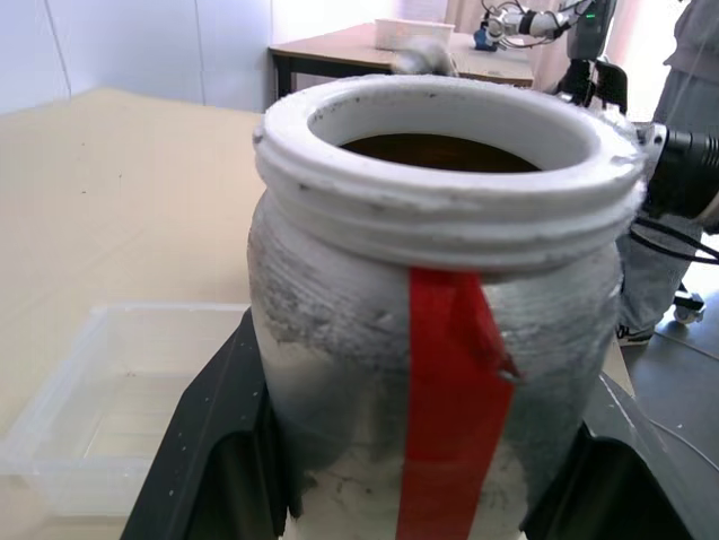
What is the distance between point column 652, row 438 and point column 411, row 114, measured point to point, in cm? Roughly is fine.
6

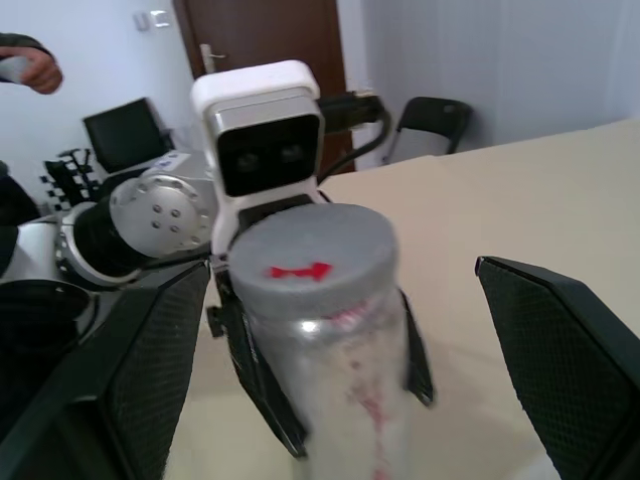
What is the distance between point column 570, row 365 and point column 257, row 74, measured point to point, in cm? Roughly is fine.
13

